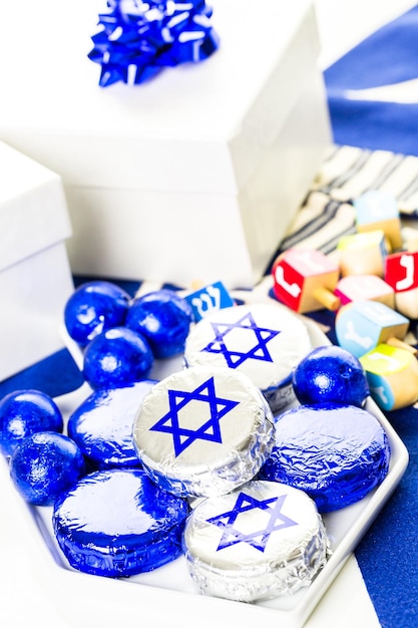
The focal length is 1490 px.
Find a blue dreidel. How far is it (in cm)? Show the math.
Pixel: (369, 326)
Endpoints: (335, 327), (408, 326)
Apparent size = sqrt((408 - 335)^2 + (327 - 326)^2) = 73 px
Actual size ≈ 3.1 cm
Depth = focal length * actual size / apparent size = 1490 * 3.1 / 73 = 63.3 cm
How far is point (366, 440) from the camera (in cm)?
55.0
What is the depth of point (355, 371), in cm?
57.9
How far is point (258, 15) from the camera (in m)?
0.722
